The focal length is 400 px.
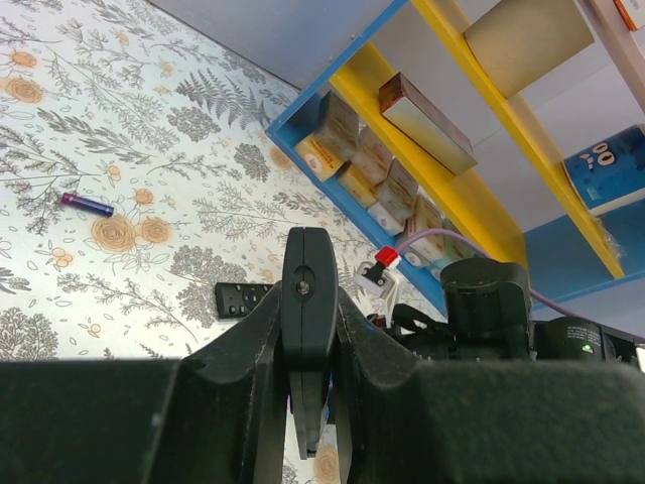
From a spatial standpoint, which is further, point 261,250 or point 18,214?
point 261,250

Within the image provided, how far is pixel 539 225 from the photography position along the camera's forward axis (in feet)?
2.549

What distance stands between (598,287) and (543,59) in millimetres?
347

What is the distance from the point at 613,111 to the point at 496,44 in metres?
0.479

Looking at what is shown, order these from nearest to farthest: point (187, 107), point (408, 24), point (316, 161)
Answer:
point (187, 107), point (316, 161), point (408, 24)

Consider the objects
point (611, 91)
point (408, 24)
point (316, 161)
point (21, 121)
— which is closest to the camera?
point (21, 121)

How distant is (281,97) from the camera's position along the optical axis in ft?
2.198

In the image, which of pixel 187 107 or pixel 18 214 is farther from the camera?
pixel 187 107

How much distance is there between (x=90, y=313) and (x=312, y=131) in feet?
1.382

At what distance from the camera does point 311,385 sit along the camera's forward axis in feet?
0.316

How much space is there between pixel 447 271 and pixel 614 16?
312mm

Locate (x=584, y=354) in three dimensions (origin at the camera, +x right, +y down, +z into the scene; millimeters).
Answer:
(217, 88, 315)

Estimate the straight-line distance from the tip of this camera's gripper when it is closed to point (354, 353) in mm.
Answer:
68

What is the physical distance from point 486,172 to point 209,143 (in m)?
0.671

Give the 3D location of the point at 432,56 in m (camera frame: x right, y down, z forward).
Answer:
(0.232, -0.370, 0.769)

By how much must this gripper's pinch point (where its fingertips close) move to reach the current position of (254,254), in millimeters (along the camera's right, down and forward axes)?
(-71, -7, 330)

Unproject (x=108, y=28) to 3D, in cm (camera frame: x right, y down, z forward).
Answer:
(-25.1, -26.3, 47.4)

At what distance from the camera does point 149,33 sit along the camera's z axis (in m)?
0.519

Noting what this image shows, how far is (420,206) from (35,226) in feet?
1.823

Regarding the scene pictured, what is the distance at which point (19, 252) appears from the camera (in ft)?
1.027

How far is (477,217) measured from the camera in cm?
64.2

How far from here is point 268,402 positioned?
0.071 metres

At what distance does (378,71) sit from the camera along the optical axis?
0.612 meters

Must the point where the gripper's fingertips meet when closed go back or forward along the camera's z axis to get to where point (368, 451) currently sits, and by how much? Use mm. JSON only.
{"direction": "back", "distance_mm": 91}

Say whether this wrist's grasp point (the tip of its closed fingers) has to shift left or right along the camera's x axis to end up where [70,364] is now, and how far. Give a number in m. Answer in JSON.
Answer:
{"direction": "left", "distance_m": 0.020}

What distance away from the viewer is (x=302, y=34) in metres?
0.657

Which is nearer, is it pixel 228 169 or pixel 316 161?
pixel 228 169
